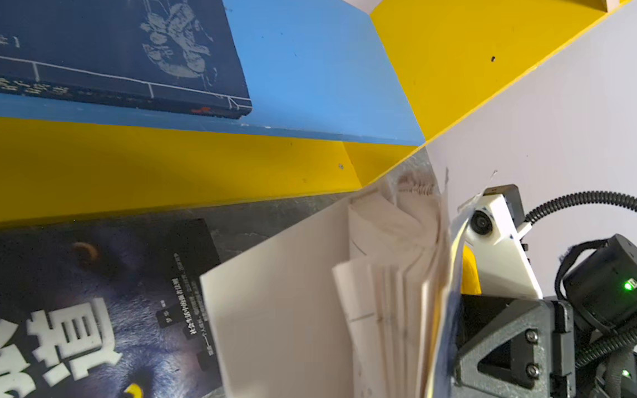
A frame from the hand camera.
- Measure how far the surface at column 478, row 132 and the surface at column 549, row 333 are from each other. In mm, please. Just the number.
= 675
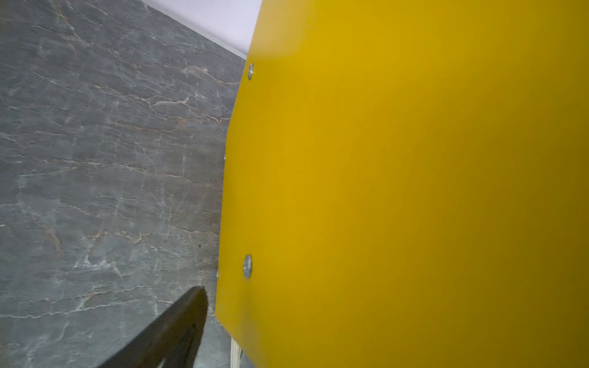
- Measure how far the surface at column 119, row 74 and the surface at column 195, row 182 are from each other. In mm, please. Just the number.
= 154
